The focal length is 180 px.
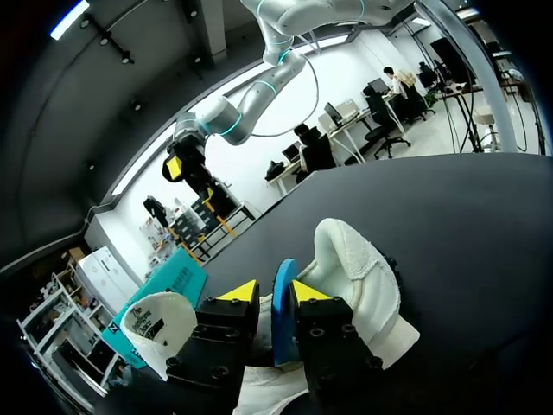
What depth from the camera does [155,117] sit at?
2.33 metres

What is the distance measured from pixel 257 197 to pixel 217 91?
2.01 metres

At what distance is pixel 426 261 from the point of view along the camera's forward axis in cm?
13.9

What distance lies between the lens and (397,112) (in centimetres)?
283.1

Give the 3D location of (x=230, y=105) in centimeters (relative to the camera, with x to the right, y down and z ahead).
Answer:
(-13.5, -32.2, 47.5)

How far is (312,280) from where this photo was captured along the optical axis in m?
0.14

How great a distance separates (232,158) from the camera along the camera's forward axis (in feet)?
9.75

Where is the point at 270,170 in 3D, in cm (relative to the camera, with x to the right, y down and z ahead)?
(-7.7, -63.8, 277.0)

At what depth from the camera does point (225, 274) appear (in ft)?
1.77

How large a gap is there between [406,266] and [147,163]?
3.73 meters

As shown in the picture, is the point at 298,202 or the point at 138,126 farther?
the point at 138,126

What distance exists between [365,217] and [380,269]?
0.23 meters

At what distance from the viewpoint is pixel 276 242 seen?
1.590 ft

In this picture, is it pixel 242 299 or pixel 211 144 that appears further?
pixel 211 144

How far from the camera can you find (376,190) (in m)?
0.34

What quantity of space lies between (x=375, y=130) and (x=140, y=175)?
4261 mm

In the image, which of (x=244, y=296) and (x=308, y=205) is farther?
(x=308, y=205)

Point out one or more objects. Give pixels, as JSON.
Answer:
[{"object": "insole", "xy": [284, 316]}]
